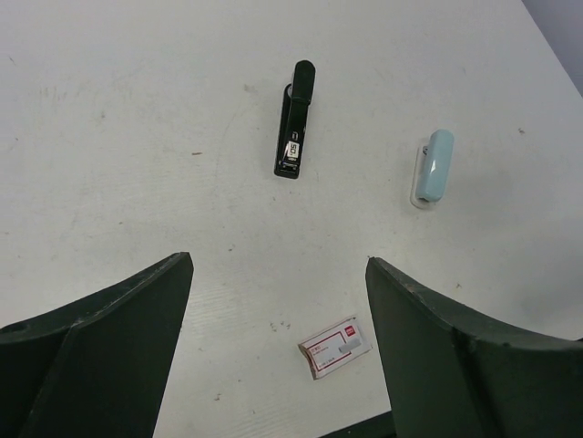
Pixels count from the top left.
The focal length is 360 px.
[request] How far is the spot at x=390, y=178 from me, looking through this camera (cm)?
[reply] That's 49.8 cm.
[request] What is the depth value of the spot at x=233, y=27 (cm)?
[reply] Depth: 53.8 cm.
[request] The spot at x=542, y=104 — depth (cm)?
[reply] The depth is 62.4 cm.
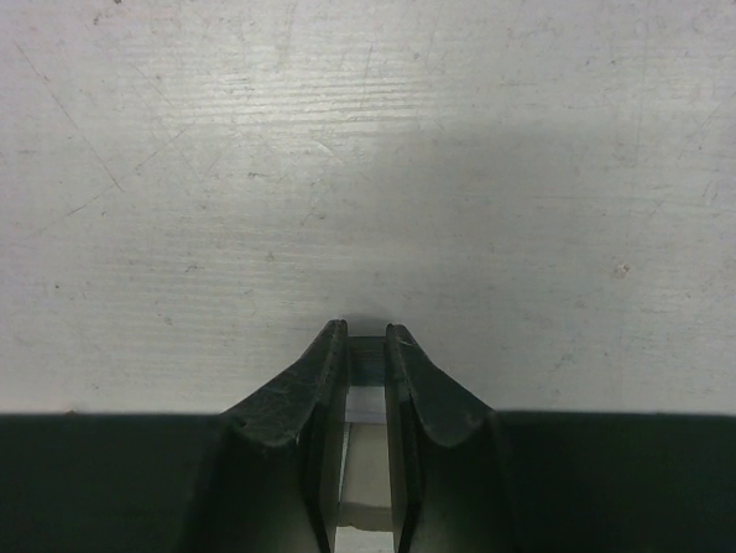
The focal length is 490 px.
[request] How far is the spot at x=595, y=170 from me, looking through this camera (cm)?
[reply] That's 13.7 cm.
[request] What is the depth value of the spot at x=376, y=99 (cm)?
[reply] Depth: 13.6 cm.
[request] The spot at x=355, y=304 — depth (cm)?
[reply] The depth is 15.0 cm.
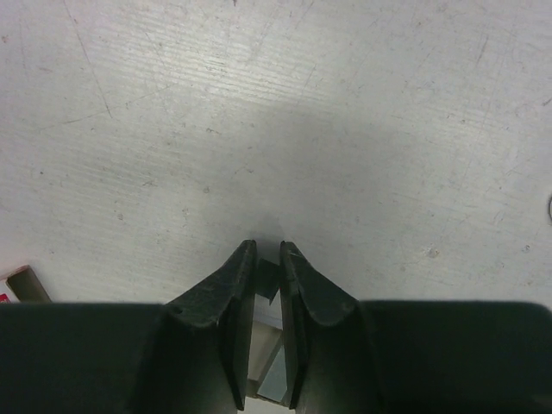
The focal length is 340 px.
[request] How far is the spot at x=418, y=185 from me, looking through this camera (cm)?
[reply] That's 14.6 cm.
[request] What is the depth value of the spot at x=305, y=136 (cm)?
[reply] Depth: 14.0 cm.
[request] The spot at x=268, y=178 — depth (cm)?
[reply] The depth is 14.4 cm.
